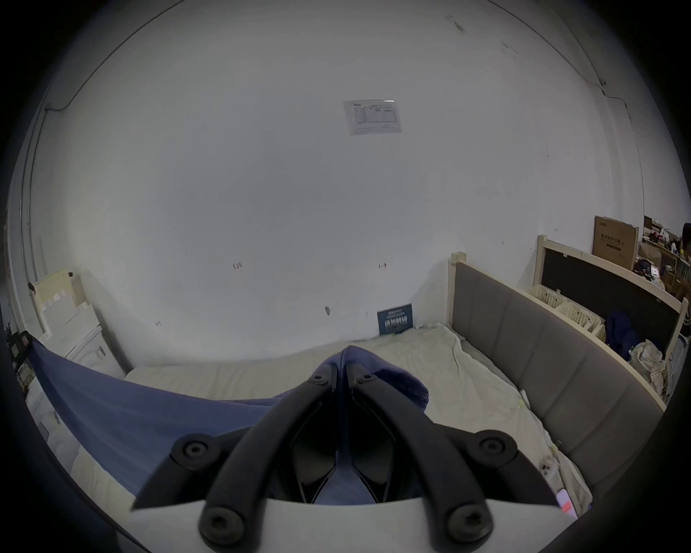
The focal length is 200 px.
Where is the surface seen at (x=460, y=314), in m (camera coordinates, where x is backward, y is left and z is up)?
(-0.798, -0.499, -0.162)

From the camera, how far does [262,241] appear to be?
771 mm

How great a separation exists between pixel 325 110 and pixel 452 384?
110.4 centimetres

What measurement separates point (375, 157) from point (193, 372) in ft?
4.40

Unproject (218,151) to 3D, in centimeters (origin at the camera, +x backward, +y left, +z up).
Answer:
(-61.9, 51.5, 50.8)

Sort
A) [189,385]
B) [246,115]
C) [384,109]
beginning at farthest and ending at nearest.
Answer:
[189,385], [384,109], [246,115]

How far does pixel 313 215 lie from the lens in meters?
0.77

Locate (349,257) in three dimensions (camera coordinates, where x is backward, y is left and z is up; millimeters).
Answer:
(-840, -14, 80)

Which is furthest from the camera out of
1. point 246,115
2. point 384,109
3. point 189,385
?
point 189,385

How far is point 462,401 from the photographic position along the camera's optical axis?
1.615 ft

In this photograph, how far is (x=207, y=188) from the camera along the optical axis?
66.3 cm

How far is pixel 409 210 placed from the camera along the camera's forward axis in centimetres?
80.8

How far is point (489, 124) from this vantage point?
2.274 feet

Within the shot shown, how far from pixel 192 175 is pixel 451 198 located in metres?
1.14

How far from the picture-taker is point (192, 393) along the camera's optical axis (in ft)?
2.16

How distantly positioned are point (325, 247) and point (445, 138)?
0.74 m

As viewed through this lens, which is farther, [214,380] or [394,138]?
[214,380]

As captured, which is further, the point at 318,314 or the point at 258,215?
the point at 318,314

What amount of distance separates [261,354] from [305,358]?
9.81 inches

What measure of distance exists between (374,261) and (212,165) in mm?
796

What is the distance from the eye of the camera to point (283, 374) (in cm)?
78.4

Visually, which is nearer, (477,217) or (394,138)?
(394,138)

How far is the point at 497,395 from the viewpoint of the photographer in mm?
453
